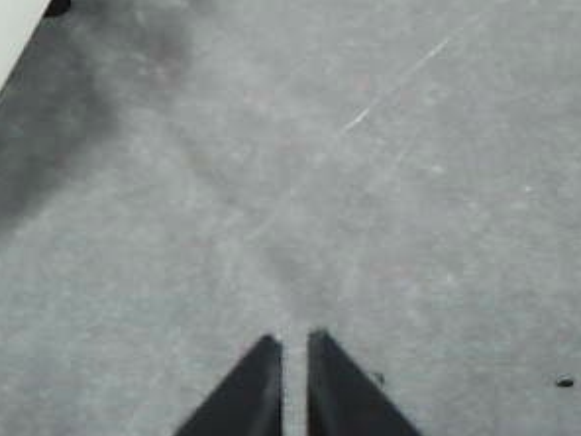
Tell me the depth offset from the spot at (150, 389) to the spot at (479, 148).
It's 8.1 cm farther away.
what is distance of the spot at (466, 12) to the camera
The depth is 41.1 cm.
Depth to the spot at (344, 323), please.
Maybe 27.1 cm.
